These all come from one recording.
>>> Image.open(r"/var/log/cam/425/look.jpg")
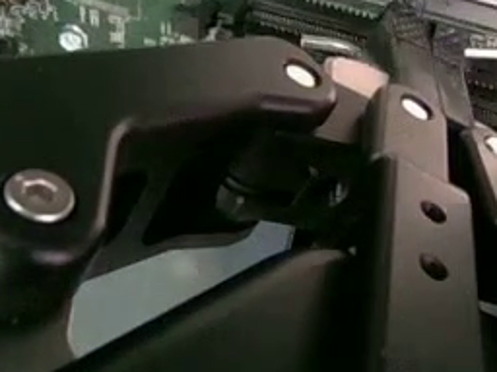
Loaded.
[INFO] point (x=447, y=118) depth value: 12.5 cm
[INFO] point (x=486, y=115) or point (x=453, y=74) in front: Point (x=453, y=74)
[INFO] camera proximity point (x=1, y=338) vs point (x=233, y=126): Point (x=1, y=338)
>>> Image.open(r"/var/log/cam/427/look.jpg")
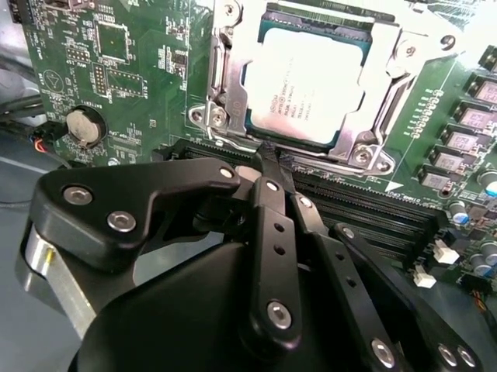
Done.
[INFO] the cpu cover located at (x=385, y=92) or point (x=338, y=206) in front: The cpu cover located at (x=385, y=92)
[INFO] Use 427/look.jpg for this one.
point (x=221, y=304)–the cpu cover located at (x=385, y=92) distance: 10.4 cm
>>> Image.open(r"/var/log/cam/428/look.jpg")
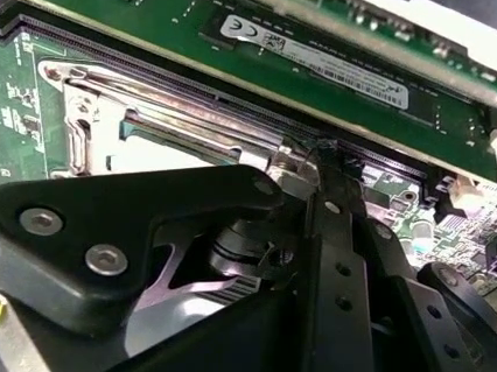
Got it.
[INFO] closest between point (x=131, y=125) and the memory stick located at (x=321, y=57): The memory stick located at (x=321, y=57)
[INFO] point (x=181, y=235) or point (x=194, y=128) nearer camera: Point (x=181, y=235)
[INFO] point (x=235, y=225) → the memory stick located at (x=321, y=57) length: 4.5 cm
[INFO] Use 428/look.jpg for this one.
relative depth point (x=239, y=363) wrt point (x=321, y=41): -4.8 cm
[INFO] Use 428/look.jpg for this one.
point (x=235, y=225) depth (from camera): 10.8 cm
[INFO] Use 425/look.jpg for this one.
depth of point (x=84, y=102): 8.9 cm
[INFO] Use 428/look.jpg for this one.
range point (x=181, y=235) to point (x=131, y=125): 7.3 cm
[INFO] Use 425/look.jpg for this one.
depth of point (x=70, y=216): 7.5 cm
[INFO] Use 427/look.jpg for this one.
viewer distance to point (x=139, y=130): 17.1 cm
